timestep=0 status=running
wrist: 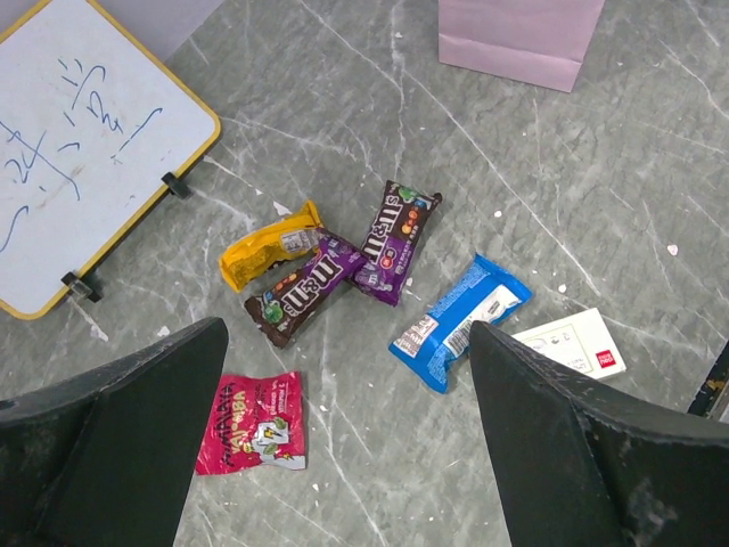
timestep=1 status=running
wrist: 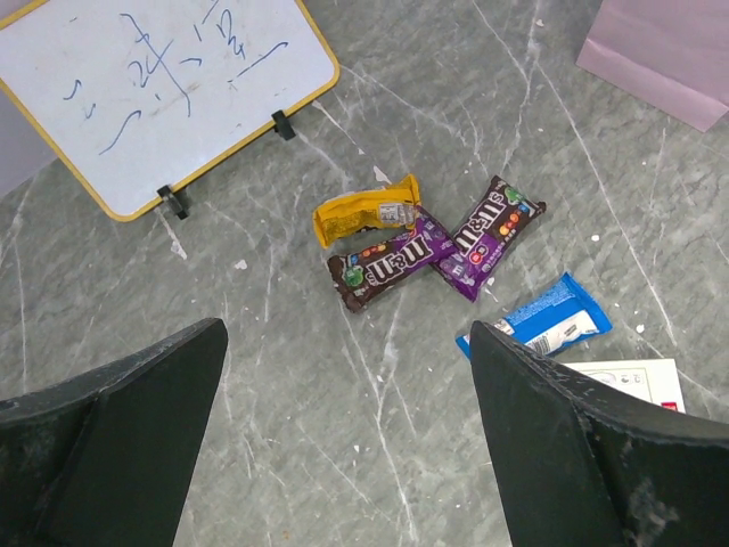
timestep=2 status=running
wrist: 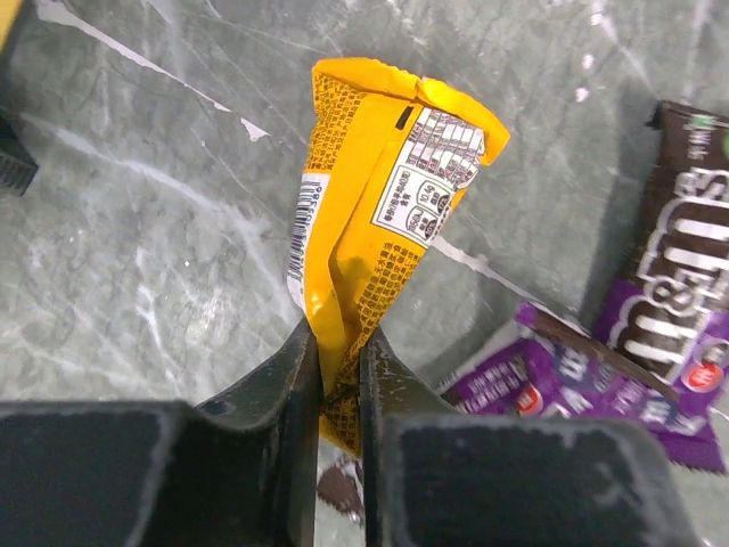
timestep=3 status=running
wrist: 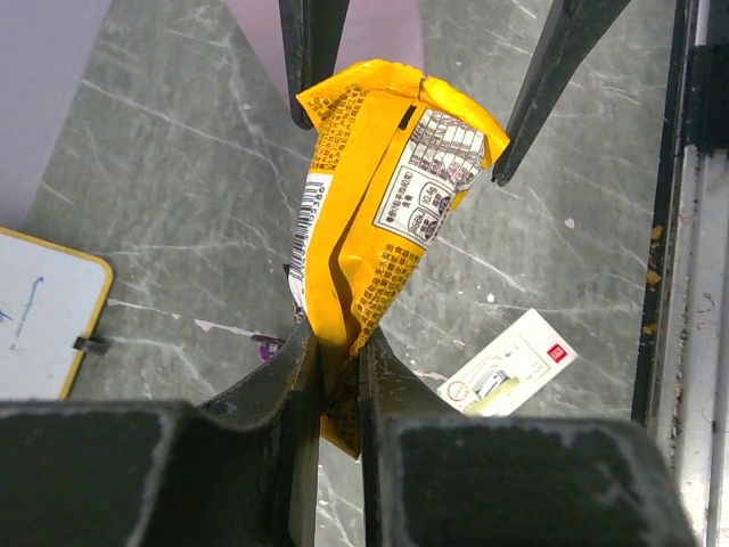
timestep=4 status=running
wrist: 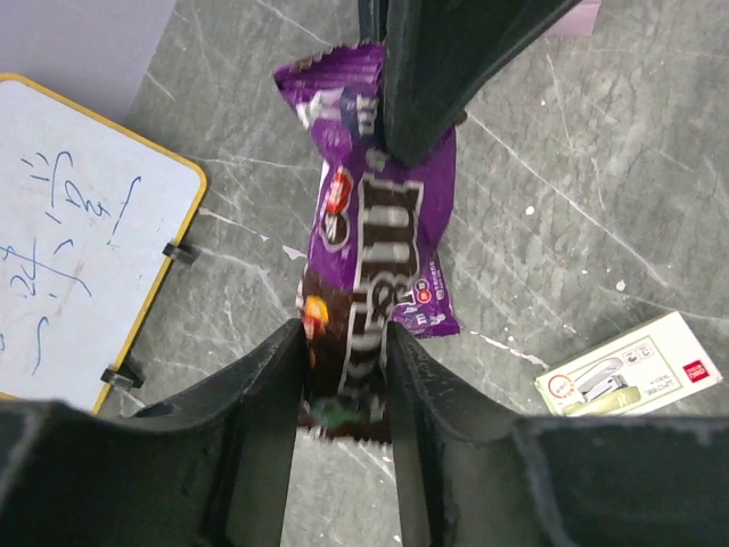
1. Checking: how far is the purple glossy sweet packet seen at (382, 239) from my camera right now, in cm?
11.7
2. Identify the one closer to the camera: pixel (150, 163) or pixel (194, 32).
pixel (150, 163)
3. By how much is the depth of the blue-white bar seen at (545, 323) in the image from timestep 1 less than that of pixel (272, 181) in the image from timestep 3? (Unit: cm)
10.6
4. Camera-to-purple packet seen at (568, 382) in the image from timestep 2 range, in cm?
13.9
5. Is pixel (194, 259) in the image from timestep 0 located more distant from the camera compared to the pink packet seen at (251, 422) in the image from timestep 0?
Yes
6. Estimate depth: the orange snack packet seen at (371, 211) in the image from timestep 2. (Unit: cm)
11.3
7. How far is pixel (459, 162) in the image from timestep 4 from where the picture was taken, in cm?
41.0
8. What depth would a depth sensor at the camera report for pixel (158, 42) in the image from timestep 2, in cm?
16.0
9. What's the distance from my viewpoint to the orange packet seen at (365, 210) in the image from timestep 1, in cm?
43.5
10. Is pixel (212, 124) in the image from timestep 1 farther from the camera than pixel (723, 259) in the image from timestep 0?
Yes
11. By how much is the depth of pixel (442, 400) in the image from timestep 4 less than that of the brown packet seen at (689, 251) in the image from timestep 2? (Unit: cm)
4.8
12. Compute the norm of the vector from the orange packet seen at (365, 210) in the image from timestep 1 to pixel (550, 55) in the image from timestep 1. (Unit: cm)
28.7
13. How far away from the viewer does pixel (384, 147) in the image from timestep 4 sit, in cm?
11.3
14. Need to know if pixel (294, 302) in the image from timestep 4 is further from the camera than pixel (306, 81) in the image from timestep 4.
Yes
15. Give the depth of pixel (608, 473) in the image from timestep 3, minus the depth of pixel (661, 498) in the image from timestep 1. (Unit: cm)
-2.5
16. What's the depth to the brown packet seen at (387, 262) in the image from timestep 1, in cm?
42.4
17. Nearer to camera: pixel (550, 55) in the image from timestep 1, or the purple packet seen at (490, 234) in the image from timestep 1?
purple packet seen at (490, 234) in the image from timestep 1
